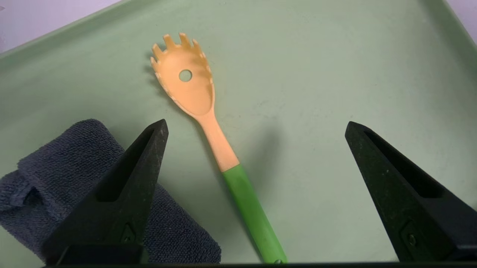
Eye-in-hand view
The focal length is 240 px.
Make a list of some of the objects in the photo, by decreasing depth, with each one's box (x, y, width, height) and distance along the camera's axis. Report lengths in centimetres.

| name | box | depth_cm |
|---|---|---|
| green tray | [0, 0, 477, 263] | 18.5 |
| dark blue towel | [0, 119, 221, 144] | 11.4 |

